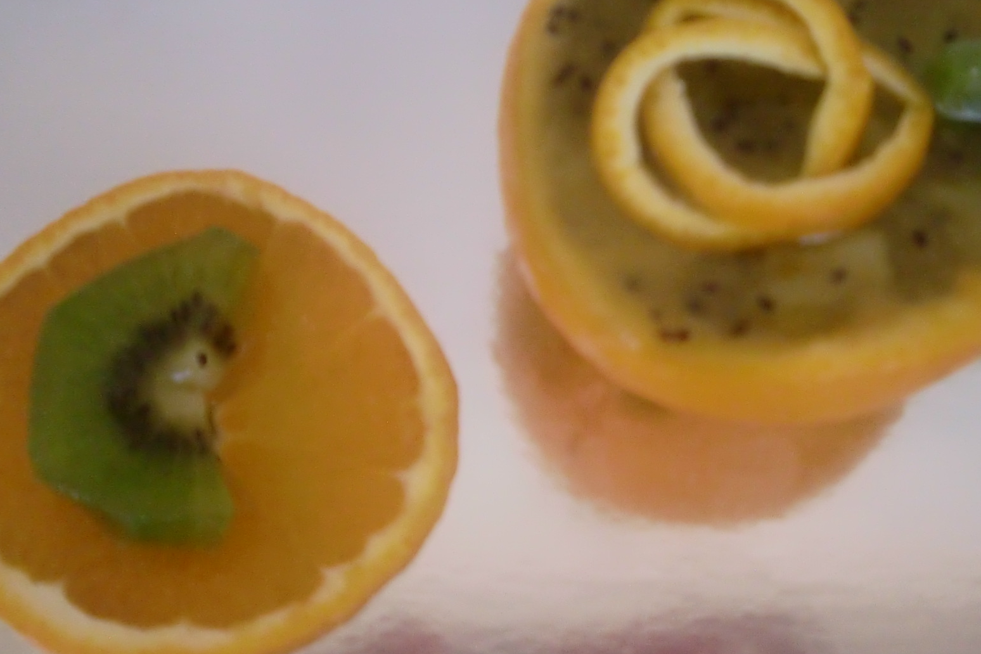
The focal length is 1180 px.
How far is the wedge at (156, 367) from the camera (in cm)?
17.2
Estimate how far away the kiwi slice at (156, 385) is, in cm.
17.2
